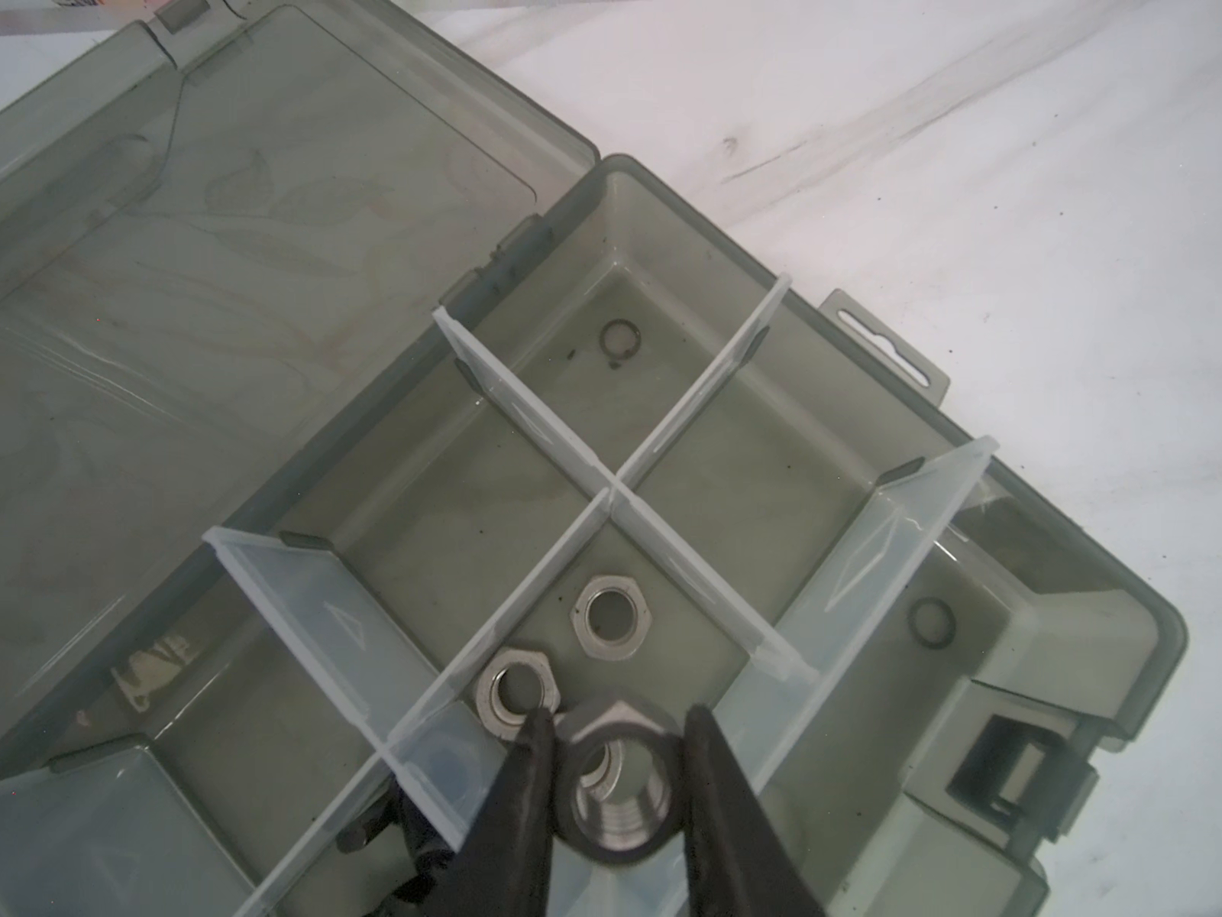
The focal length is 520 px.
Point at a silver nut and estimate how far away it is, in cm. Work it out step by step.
Pixel: (600, 647)
Endpoints: (574, 630), (647, 604)
Apparent span = √((647 − 574)² + (630 − 604)²) = 77 px
Real span ≈ 2.5 cm
Distance = focal length × real span / apparent span = 520 × 2.5 / 77 = 16.9 cm
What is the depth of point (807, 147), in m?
0.219
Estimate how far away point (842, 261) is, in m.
0.206
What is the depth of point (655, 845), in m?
0.080
